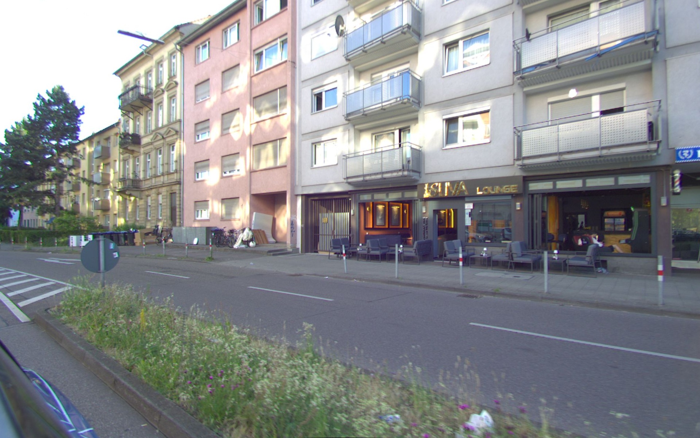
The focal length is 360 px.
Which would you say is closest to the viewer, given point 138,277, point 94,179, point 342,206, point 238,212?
point 138,277

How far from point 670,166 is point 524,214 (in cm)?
399

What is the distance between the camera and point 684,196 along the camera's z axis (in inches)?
488

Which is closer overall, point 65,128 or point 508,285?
point 508,285

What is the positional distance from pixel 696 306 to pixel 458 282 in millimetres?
4629

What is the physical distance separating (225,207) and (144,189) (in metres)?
12.7

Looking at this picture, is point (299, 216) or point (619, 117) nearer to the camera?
point (619, 117)

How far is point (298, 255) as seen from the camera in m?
19.3

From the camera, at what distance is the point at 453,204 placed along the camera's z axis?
14294 millimetres

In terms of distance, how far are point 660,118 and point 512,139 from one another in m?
3.90

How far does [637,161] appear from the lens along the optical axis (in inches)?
414

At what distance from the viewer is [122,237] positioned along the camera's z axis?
28.2 meters

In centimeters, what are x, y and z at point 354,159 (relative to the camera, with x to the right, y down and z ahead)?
(48, -265, 1697)

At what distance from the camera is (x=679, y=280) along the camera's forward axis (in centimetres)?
932

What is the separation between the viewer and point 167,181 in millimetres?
29804

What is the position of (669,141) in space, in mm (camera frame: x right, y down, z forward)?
(9002, -2046, 10083)

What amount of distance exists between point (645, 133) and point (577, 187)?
2.42 meters

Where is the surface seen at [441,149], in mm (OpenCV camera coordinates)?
(3842, -2628, 14428)

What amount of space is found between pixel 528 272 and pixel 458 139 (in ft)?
18.6

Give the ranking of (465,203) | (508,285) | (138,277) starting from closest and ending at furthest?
(508,285) < (138,277) < (465,203)

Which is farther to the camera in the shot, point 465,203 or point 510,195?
point 465,203

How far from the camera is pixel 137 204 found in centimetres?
3486

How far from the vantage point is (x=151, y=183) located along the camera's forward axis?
32.3 meters
